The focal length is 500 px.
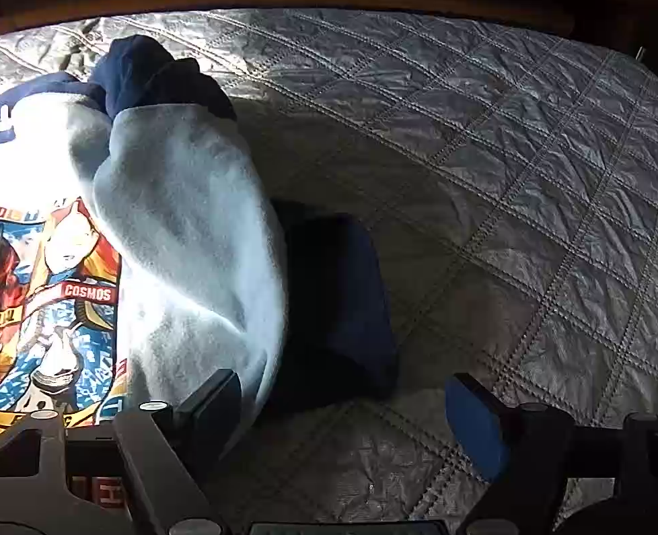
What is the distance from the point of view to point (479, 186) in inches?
11.55

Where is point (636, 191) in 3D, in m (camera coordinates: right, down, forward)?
(0.222, -0.056, 0.316)

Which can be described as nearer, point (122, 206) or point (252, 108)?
point (122, 206)

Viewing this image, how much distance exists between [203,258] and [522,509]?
0.154 metres

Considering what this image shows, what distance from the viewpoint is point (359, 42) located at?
0.384 m

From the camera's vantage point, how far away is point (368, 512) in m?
0.174

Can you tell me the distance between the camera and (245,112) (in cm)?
31.5

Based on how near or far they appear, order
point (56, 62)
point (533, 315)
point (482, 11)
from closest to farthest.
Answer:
point (533, 315), point (56, 62), point (482, 11)

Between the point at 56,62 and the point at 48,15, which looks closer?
the point at 56,62

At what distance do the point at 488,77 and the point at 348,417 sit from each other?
12.04 inches

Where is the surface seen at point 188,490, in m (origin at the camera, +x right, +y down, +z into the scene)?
(-0.021, 0.033, 0.067)

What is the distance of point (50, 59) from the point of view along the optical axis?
344 millimetres

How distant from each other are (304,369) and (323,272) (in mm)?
38

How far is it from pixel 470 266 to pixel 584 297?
0.067m

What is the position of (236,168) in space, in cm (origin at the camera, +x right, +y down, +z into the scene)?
(-3.6, -3.9, 19.3)

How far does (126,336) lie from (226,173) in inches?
3.03

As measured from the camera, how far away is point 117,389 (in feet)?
0.574

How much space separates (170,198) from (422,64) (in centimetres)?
26.7

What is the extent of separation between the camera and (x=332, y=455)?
7.34 inches

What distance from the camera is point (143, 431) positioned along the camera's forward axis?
0.276ft

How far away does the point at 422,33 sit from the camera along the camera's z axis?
0.407m

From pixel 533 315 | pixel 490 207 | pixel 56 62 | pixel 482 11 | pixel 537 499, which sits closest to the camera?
pixel 537 499
